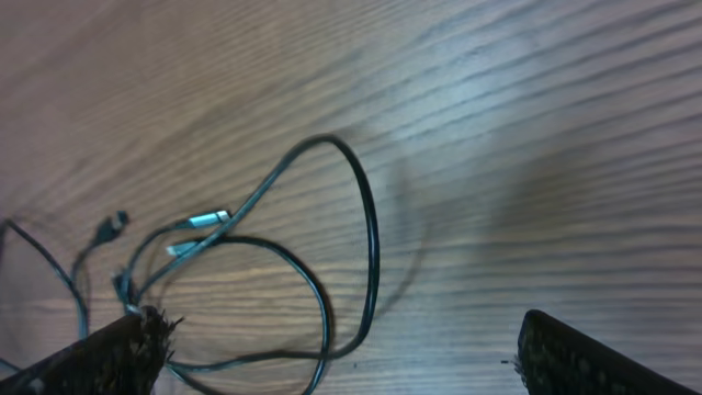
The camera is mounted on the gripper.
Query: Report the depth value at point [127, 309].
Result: 12.5 inches
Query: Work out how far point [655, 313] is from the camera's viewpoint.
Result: 6.8 inches
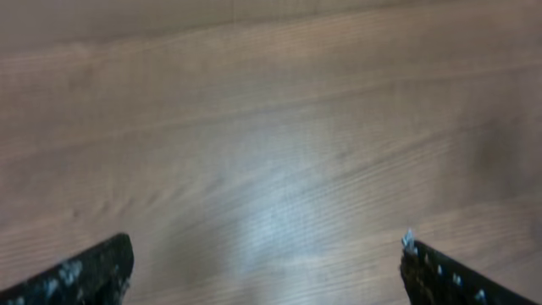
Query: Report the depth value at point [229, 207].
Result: 14.1 inches
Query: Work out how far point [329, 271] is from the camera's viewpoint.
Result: 13.6 inches
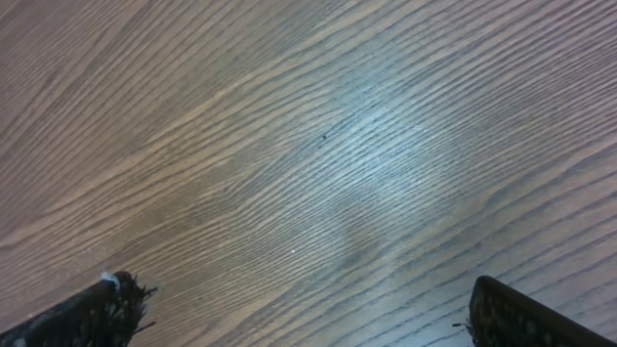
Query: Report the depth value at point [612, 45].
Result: 7.7 inches
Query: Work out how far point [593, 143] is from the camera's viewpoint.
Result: 7.8 inches
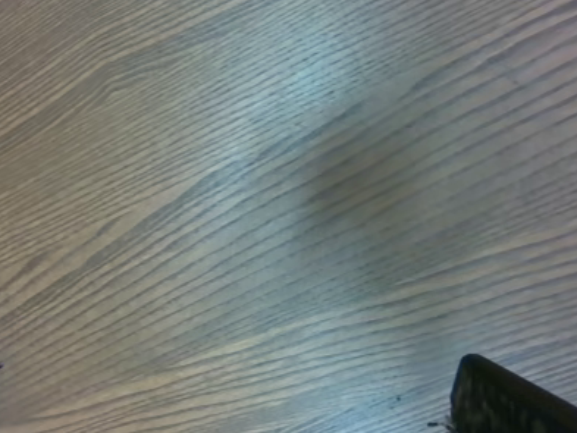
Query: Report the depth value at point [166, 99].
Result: 12.6 inches
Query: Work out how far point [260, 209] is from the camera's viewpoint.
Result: 13.0 inches
